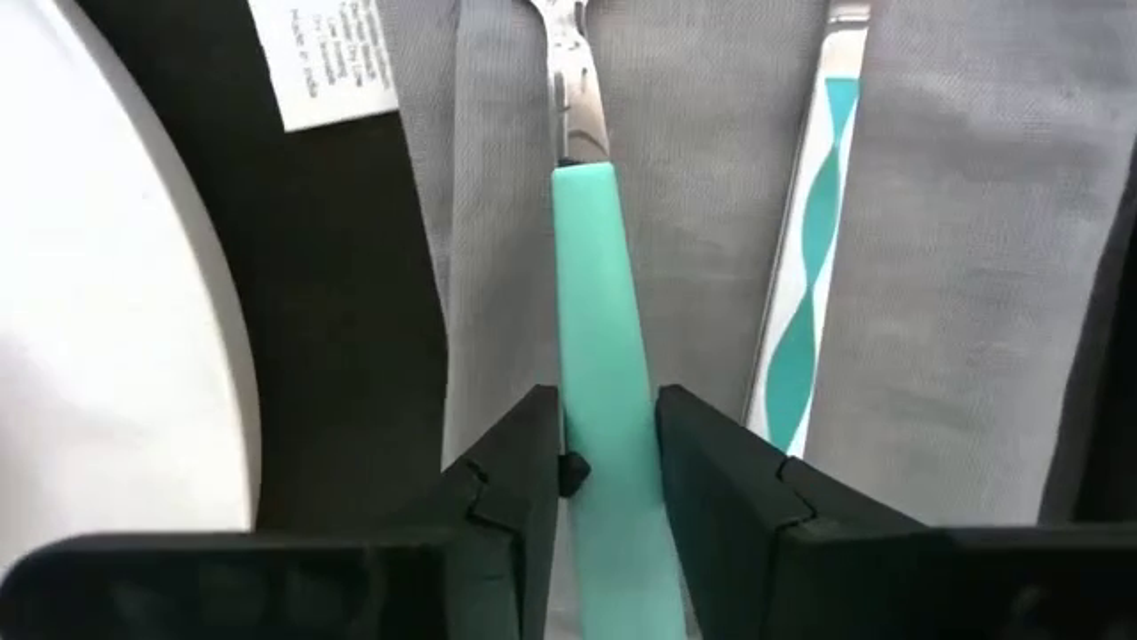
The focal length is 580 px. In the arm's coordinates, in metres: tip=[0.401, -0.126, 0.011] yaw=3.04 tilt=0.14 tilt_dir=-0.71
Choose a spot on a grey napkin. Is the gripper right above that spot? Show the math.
Grey napkin: at (691, 196)
Where the gripper would land: (623, 419)
Gap right in the image ~ 0.012 m
Gap up in the image ~ 0.040 m
Image right, in the arm's axes = (cos(yaw), sin(yaw)) = (cos(3.04), sin(3.04)) = (-0.995, 0.101)
Image up, in the arm's axes = (-sin(yaw), cos(yaw)) = (-0.101, -0.995)
Move = gap right * image right + gap up * image up = 0.012 * (-0.995, 0.101) + 0.040 * (-0.101, -0.995) = (-0.016, -0.039) m
Target = tip + move = (0.401, -0.126) + (-0.016, -0.039) = (0.385, -0.165) m
Length of the move = sqrt((-0.016)**2 + (-0.039)**2) = 0.042 m
Lined up (within 0.02 m)? 0.042 >= 0.02, so no
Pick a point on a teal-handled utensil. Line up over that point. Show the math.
Teal-handled utensil: at (601, 320)
Where the gripper would land: (623, 419)
Gap right in the image ~ -0.004 m
Gap up in the image ~ 0.020 m
Image right, in the arm's axes = (cos(yaw), sin(yaw)) = (cos(3.04), sin(3.04)) = (-0.995, 0.101)
Image up, in the arm's axes = (-sin(yaw), cos(yaw)) = (-0.101, -0.995)
Move = gap right * image right + gap up * image up = -0.004 * (-0.995, 0.101) + 0.020 * (-0.101, -0.995) = (0.002, -0.020) m
Target = tip + move = (0.401, -0.126) + (0.002, -0.020) = (0.403, -0.146) m
Length of the move = sqrt(0.002**2 + (-0.020)**2) = 0.02010 m
Lined up to begin with (within 0.02 m)? 0.02010 >= 0.02, so no
